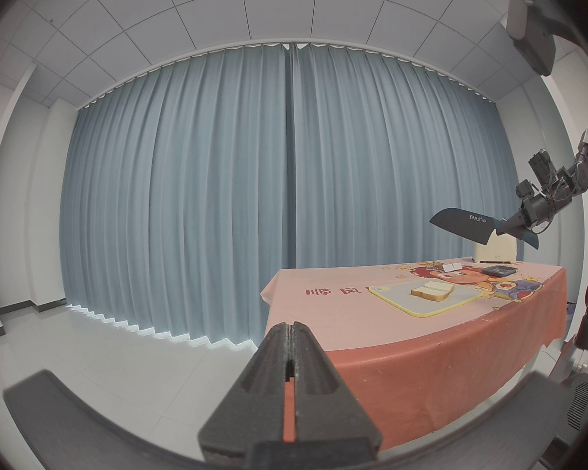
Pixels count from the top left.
Between the spot at 182,319 and the spot at 424,363, the nearer to the camera turns out to be the spot at 424,363.
